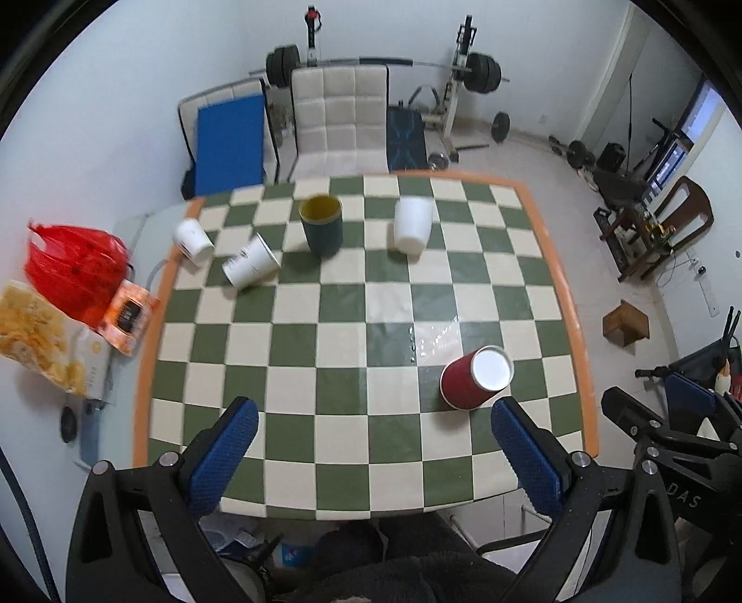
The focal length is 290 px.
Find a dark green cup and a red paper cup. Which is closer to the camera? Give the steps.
Dark green cup: at (320, 212), depth: about 48.2 cm
Red paper cup: at (485, 371), depth: about 34.7 cm
Comparison: 34.7 < 48.2
Closer to the camera: red paper cup
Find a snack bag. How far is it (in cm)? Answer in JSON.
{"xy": [127, 315], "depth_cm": 41.5}
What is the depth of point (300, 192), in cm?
61.4
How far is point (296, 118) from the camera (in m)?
0.98
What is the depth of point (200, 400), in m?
0.42
